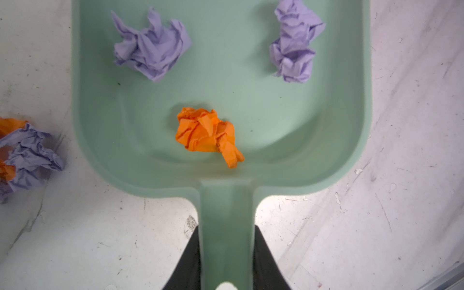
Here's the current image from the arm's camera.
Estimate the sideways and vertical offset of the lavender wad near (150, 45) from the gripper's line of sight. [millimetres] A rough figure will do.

Left: 43 mm / up: 92 mm

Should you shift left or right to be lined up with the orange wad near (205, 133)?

Left

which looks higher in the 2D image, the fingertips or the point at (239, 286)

The fingertips

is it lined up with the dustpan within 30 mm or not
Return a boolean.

False

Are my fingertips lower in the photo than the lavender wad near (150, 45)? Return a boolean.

True

